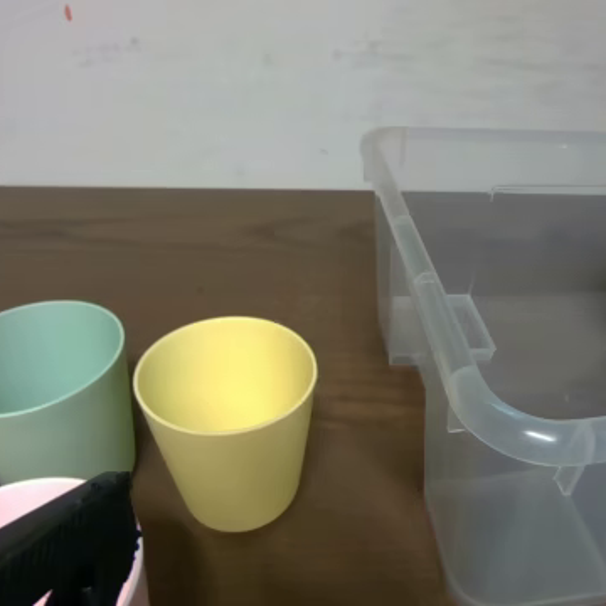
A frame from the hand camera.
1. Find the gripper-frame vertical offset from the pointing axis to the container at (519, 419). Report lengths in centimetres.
Down: 2.7 centimetres.
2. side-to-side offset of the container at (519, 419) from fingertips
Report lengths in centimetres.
Right: 3.9 centimetres.
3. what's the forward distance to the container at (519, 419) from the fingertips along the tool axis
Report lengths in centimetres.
5.6 centimetres.
